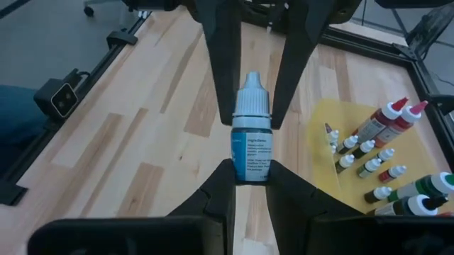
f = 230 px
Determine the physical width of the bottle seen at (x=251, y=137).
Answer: I'd say 0.7 in.
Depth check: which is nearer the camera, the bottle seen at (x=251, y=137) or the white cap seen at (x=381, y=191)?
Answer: That would be the bottle.
